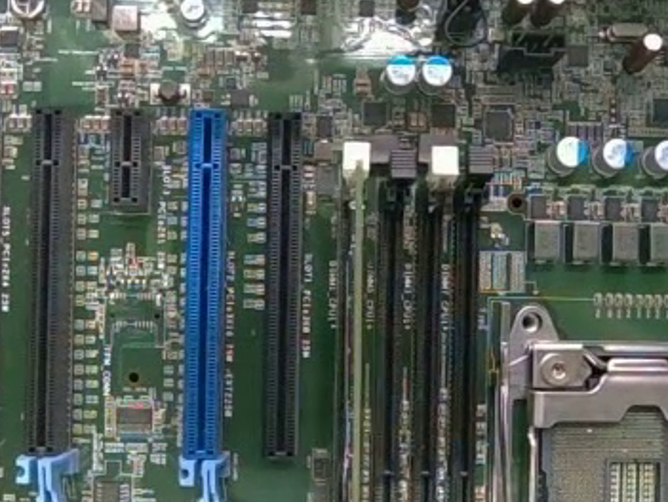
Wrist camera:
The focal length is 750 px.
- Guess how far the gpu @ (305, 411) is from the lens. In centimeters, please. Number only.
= Not in this picture
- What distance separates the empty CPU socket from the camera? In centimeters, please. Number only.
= 19.6
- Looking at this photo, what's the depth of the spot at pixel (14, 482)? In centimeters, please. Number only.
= 19.4
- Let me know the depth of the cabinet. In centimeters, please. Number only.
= Not in this picture
